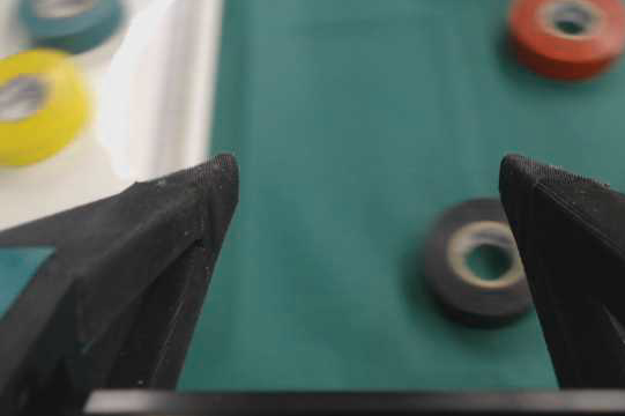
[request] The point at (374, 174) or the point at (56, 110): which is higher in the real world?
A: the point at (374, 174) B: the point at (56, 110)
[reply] B
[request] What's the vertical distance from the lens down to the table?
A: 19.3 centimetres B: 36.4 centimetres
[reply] B
